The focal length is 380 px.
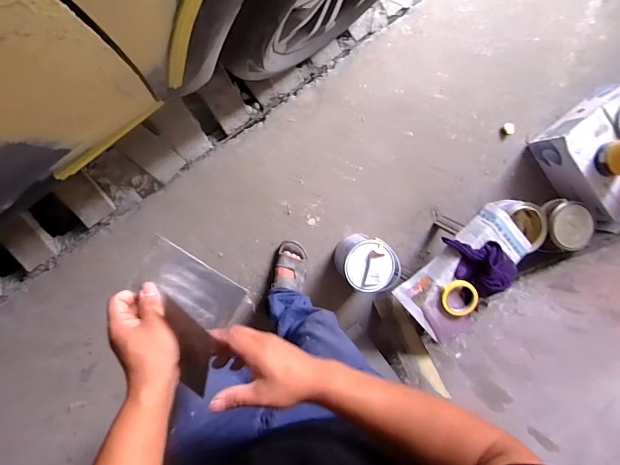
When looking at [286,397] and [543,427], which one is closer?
[286,397]

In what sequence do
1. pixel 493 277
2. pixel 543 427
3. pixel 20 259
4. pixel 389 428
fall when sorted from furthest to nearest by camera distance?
pixel 20 259 → pixel 493 277 → pixel 543 427 → pixel 389 428

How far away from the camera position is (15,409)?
129.9 cm

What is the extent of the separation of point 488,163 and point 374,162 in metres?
0.418

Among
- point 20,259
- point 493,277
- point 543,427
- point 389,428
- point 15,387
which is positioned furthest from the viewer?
point 15,387

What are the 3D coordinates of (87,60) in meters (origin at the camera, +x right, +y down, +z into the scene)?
(-0.250, -0.194, 0.423)

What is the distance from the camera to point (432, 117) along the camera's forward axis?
1.289m

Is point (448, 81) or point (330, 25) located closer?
point (330, 25)

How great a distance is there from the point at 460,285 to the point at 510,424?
0.356 metres

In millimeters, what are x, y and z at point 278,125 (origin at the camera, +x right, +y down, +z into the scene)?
(-102, -341, 1197)

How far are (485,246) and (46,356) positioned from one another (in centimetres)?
146.7

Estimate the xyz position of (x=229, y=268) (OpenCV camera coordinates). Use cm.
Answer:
(-26.7, 11.8, 124.6)

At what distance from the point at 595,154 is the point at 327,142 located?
34.30 inches

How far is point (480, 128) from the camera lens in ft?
4.387

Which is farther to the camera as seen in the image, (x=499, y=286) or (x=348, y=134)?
(x=348, y=134)

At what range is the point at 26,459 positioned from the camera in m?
1.325

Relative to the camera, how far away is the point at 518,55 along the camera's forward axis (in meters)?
1.319

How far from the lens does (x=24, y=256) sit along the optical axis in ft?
3.809

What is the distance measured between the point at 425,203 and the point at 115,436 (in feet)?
3.865

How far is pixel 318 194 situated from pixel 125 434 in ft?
3.179

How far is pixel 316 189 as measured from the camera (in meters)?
1.254

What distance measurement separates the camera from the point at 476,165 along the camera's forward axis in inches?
52.33

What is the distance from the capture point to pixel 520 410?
3.004 feet
